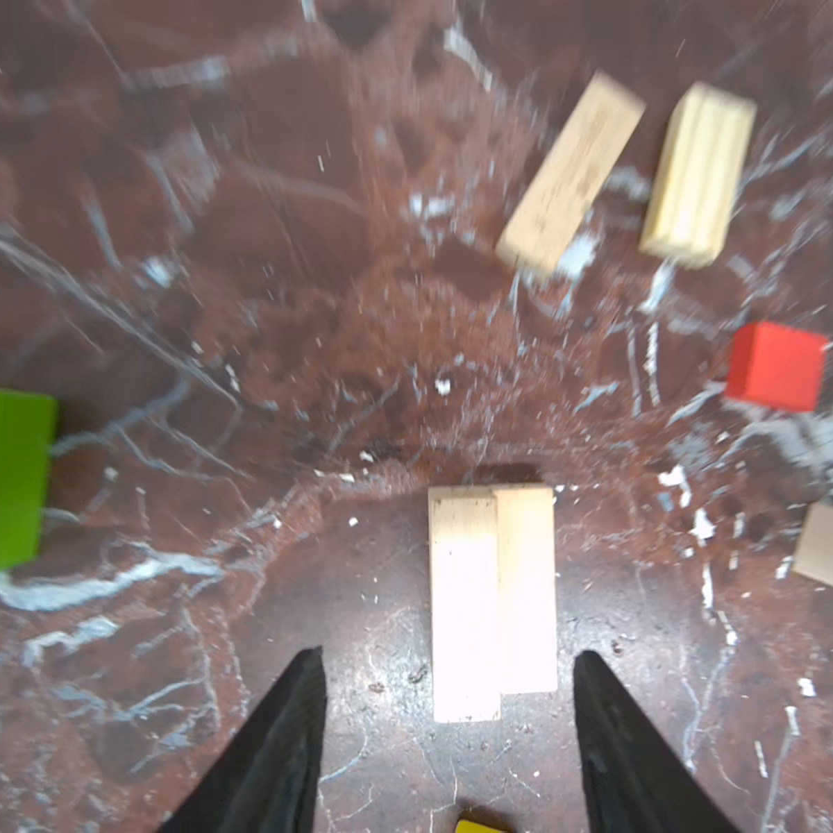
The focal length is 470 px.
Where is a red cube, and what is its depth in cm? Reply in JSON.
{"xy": [774, 354], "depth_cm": 19.4}
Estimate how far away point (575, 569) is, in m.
0.20
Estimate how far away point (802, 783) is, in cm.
20.7
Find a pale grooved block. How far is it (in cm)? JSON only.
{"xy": [709, 128], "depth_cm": 19.5}
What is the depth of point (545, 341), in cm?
20.3
